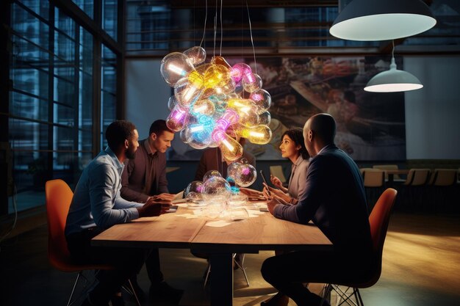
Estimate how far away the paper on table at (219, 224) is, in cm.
208.9
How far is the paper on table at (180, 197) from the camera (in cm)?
316.6
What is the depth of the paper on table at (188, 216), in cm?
239.8
